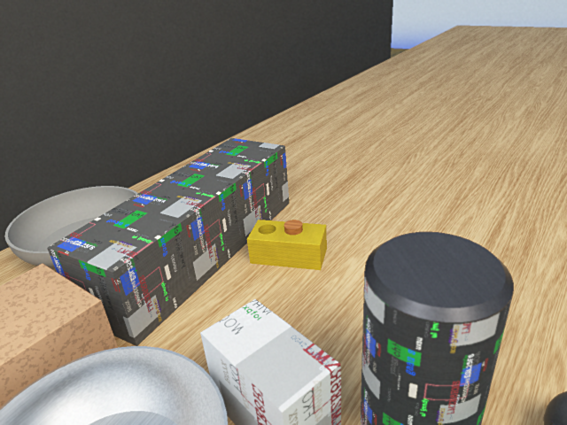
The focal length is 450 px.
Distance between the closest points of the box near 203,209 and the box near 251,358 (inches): 3.4
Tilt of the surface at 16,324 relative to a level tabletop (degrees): 0
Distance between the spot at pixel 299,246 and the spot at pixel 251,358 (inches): 6.7
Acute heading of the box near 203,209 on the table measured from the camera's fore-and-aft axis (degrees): 32
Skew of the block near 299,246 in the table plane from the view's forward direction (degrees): 74
